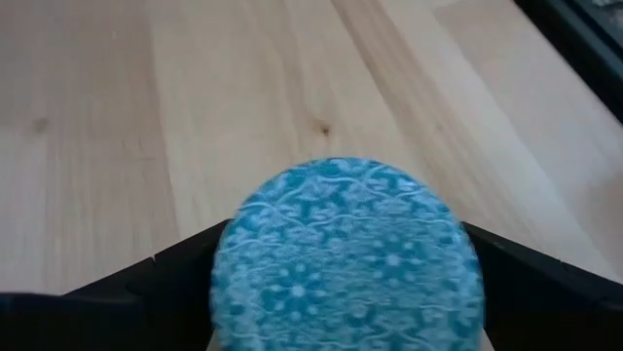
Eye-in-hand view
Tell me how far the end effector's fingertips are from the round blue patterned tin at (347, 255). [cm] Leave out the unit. 3.7
